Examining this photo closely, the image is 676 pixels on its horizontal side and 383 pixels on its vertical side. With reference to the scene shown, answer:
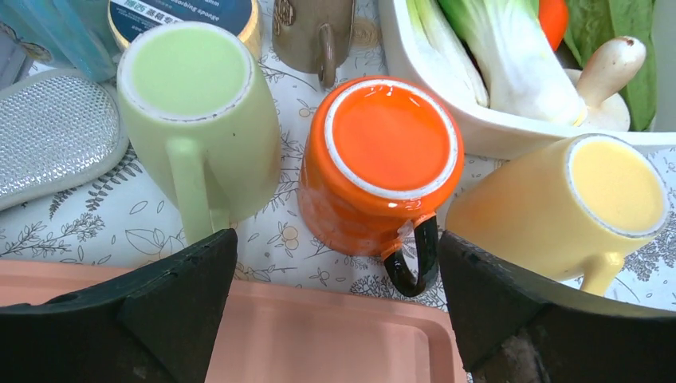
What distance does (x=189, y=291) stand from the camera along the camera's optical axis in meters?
0.103

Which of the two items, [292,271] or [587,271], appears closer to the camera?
[587,271]

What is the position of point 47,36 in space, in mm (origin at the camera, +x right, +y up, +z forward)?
(-178, 97, 207)

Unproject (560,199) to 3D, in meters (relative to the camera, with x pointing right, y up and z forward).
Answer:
(0.105, -0.002, 0.162)

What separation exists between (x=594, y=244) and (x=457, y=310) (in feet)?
0.281

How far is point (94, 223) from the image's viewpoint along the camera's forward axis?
0.707 ft

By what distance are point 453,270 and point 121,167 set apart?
22.2 centimetres

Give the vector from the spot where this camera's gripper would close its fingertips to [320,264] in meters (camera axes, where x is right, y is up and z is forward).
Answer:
(-0.010, -0.027, 0.080)

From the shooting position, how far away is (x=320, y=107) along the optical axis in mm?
177

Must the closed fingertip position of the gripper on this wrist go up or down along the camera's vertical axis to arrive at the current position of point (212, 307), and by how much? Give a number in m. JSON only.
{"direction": "down", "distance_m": 0.021}

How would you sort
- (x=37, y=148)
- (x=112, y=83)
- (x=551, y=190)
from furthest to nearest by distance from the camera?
(x=112, y=83) → (x=37, y=148) → (x=551, y=190)

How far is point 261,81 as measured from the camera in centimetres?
16.1

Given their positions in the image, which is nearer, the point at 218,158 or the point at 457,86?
the point at 218,158

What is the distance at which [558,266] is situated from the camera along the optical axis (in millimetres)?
177

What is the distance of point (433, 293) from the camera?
235 millimetres

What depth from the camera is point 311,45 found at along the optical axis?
0.258 meters

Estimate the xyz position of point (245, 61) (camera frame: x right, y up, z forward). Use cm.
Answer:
(-4.3, 6.1, 15.6)

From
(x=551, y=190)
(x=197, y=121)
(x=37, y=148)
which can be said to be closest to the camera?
(x=197, y=121)

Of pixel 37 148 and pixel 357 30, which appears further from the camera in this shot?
pixel 357 30

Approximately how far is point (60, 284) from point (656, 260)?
0.416 meters

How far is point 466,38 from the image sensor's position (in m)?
0.257

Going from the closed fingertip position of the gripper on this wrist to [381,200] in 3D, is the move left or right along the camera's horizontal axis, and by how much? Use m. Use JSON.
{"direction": "right", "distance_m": 0.022}

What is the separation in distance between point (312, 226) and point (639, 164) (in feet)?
0.590

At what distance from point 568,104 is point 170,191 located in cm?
24.1

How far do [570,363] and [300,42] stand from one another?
255 mm

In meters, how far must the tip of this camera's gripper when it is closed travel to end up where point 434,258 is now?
0.061

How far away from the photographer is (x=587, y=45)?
31.0 cm
